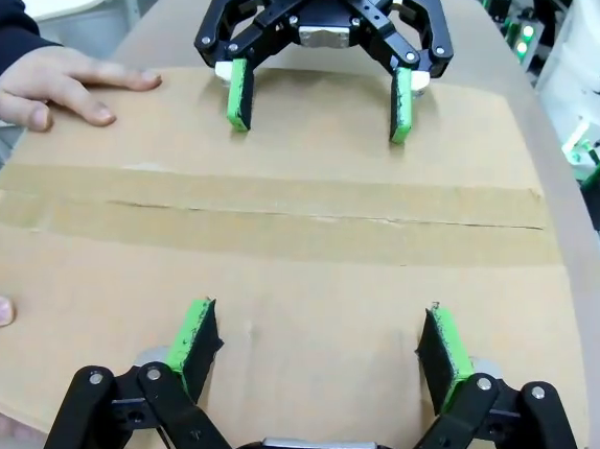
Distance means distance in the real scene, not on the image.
[INFO] Euclidean point [322, 95]–point [164, 354]: 7.5 inches
[INFO] point [165, 56] depth (from camera): 18.0 inches
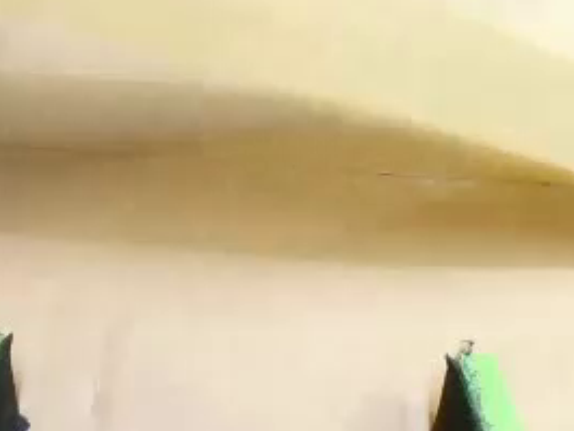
[INFO] Euclidean point [278, 321]–point [55, 410]: 1.9 inches
[INFO] point [278, 321] depth (from camera): 6.2 inches
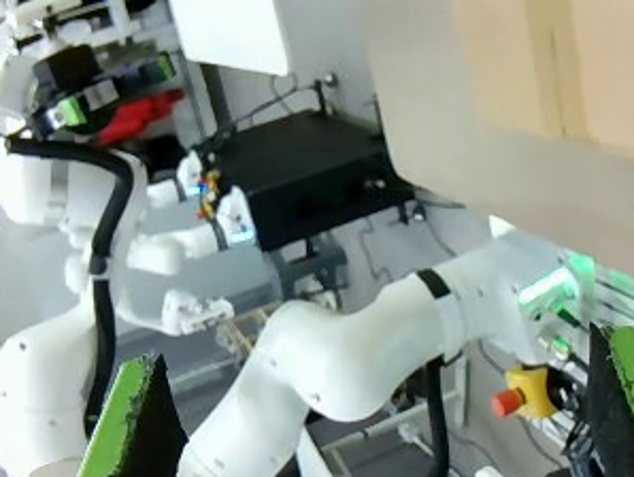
[INFO] Euclidean point [430, 45]–point [596, 52]: 16.9 inches
[INFO] point [498, 177] depth (from camera): 31.9 inches
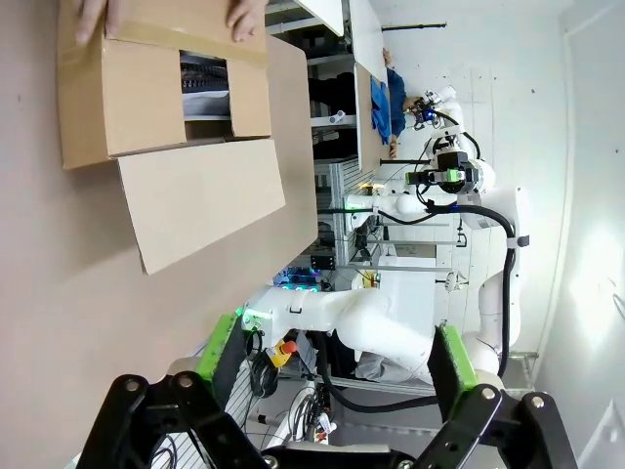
[INFO] Euclidean point [227, 331]–the box @ [155, 87]: 12.8 inches
[INFO] the box @ [155, 87] depth (from camera): 13.4 inches
